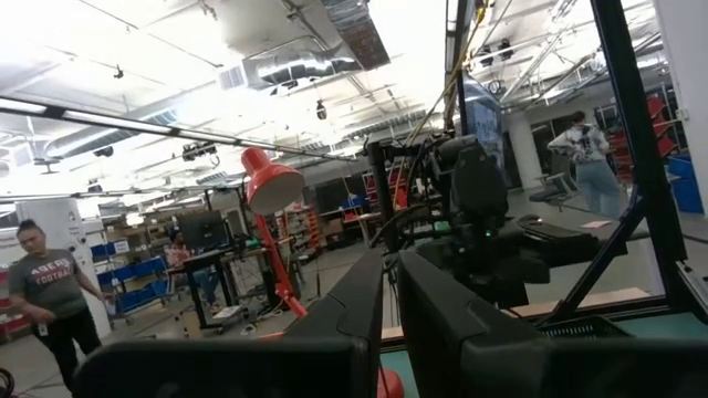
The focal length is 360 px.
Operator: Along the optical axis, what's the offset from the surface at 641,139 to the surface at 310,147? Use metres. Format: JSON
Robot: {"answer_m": 4.75}
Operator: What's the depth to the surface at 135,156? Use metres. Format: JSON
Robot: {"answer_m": 5.17}
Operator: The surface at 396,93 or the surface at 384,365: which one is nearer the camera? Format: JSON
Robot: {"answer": "surface at 384,365"}
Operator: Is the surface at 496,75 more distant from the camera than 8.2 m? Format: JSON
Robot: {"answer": false}
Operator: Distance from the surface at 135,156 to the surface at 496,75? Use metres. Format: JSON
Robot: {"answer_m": 5.28}
